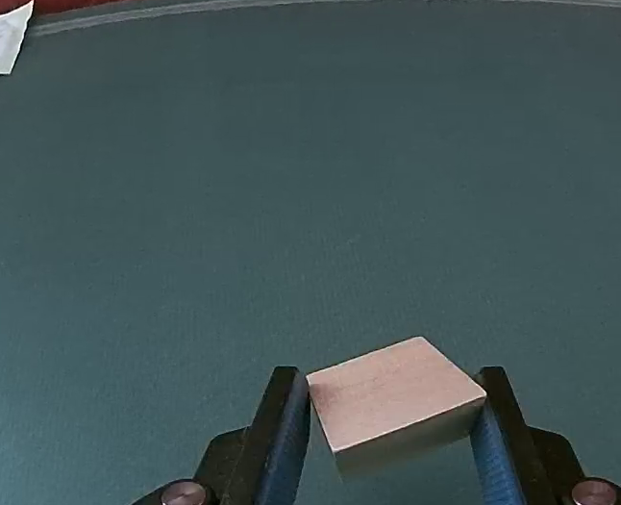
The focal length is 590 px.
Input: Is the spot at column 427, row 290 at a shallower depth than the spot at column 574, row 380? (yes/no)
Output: no
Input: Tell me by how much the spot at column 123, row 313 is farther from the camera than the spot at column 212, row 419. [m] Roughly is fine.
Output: 0.03 m
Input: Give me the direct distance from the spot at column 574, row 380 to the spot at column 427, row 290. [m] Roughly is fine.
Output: 0.06 m
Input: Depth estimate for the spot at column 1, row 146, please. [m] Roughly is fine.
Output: 0.29 m
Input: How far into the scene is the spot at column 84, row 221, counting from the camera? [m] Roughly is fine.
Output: 0.25 m
